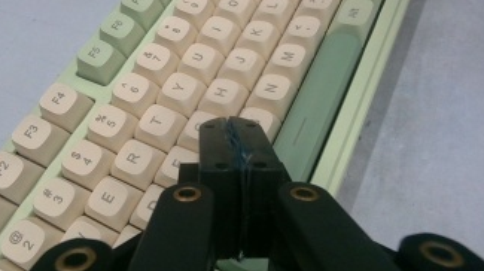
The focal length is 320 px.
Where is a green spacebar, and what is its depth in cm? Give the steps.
Location: (301, 140)
Opposite edges: (296, 95), (336, 113)
Span in the image = sqrt((336 - 296)^2 + (113 - 95)^2) = 44 px
Actual span: about 1.8 cm
Distance = focal length * actual span / span in the image = 320 * 1.8 / 44 = 13.1 cm
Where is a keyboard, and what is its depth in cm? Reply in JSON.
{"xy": [268, 55], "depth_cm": 15.0}
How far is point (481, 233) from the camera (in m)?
0.125
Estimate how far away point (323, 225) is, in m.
0.063
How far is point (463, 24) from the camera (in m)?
0.170
